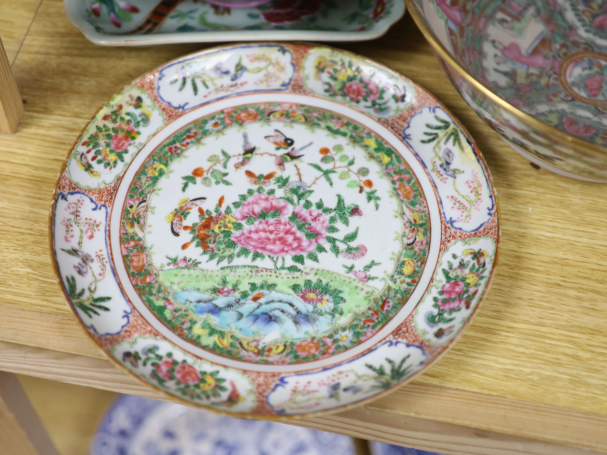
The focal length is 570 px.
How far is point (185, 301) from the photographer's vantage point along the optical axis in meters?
0.51

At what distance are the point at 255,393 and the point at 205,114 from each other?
0.30 meters

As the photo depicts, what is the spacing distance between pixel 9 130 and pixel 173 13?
23 cm

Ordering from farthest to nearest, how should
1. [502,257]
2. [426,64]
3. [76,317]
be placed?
[426,64] > [502,257] > [76,317]

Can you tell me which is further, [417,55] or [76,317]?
[417,55]

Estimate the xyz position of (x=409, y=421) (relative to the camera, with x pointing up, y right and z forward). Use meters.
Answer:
(-0.17, 0.09, 0.50)

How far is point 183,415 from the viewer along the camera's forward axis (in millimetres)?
1093

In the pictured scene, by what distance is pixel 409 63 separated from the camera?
67 cm

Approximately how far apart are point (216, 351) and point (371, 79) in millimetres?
331

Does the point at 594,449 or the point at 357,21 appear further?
the point at 357,21

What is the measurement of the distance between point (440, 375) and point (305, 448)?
0.61 meters

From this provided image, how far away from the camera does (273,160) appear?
0.60 m

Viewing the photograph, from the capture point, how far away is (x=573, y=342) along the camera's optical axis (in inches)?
20.4

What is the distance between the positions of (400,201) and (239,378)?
0.23m

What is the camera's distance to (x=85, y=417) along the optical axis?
3.85 ft

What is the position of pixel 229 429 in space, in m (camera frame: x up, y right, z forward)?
(-0.38, -0.14, 1.07)

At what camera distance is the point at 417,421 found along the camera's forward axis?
50cm

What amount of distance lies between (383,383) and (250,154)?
0.27 m

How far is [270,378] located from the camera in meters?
0.47

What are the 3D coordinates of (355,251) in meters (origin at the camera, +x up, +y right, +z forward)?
(-0.02, 0.05, 0.54)

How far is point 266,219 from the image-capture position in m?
0.56

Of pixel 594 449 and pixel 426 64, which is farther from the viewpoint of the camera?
pixel 426 64

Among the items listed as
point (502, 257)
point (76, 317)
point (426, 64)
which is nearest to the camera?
point (76, 317)
